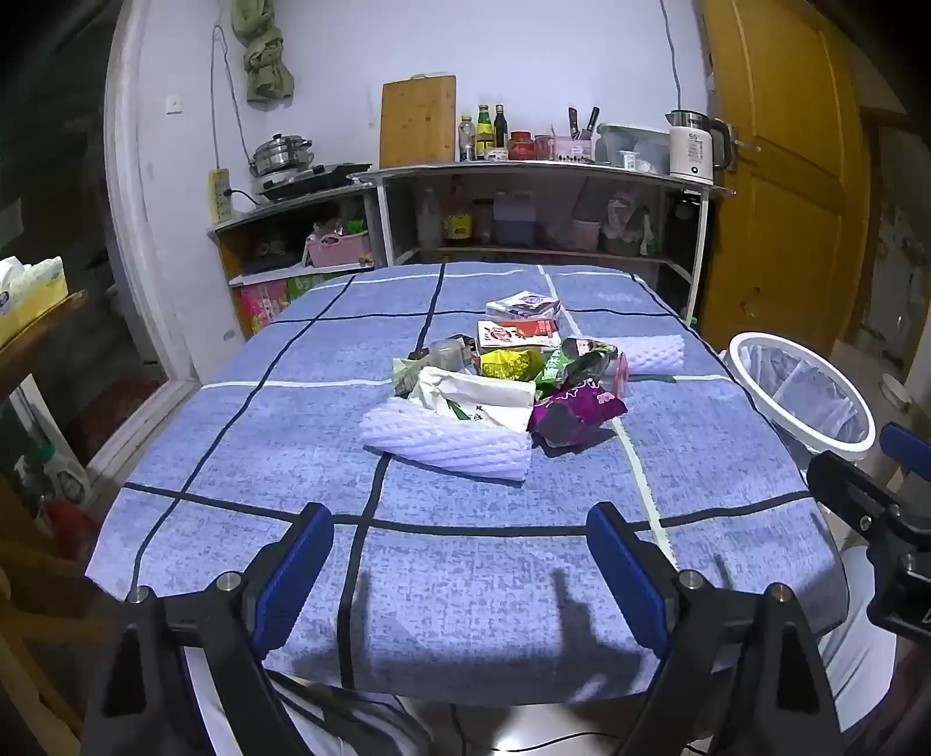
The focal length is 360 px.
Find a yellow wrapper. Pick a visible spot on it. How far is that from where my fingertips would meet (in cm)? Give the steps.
Where the fingertips would meet: pixel (460, 499), depth ≈ 13.1 cm
Yellow wrapper: pixel (502, 363), depth ≈ 27.0 cm
Ahead = object depth - fingertip depth = 27.0 - 13.1 = 13.9 cm
Right of the fingertips ≈ 3.2 cm
Down from the fingertips ≈ -6.7 cm
Total distance = sqrt(ahead^2 + right^2 + down^2) = sqrt(13.9^2 + 3.2^2 + (-6.7)^2) = 15.8 cm
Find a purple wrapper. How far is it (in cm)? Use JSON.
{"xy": [567, 418], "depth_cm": 21.6}
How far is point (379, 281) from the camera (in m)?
0.572
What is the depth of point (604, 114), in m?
0.976
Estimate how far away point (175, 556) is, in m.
0.163
